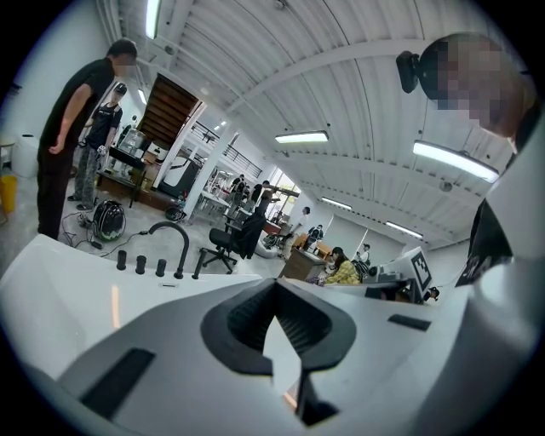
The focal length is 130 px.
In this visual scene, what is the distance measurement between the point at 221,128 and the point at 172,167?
1929 millimetres

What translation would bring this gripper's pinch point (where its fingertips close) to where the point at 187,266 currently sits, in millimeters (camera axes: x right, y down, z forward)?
(-1197, 630, 1423)

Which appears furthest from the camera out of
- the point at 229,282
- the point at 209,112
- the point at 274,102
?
the point at 209,112

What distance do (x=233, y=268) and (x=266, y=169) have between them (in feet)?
12.377

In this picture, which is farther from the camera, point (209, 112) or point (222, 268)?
point (209, 112)

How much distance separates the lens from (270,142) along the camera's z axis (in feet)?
11.576

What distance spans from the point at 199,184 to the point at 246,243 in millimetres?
2101

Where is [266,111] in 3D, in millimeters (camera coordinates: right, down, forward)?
(-165, -2339, 2374)

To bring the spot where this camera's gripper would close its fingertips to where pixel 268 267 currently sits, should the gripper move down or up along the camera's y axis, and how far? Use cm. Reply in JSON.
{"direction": "down", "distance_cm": 107.0}

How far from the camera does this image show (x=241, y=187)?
3473 mm

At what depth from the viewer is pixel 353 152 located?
7.547 feet

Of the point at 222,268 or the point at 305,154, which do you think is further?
the point at 305,154

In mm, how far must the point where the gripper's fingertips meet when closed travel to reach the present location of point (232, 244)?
1892

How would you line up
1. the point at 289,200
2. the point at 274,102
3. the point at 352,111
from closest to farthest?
the point at 352,111, the point at 274,102, the point at 289,200

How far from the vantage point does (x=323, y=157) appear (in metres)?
2.916

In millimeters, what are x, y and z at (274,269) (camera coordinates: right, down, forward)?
(23, 1178, 2761)

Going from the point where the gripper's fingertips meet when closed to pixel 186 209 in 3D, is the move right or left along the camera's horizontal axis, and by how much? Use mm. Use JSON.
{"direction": "left", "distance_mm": 2177}

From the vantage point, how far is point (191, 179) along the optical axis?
9.805 ft

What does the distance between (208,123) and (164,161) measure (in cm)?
177.1

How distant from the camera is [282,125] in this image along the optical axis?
2.631m

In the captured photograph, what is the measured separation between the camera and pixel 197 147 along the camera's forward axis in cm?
327.8

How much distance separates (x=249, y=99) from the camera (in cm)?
215.3

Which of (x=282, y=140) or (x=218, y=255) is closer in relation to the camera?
(x=218, y=255)

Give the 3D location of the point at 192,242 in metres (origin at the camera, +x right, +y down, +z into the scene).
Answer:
(-1.500, 0.472, 2.149)

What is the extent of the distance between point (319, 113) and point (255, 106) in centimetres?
143.2

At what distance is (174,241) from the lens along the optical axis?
1830mm

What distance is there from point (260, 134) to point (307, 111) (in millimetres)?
1812
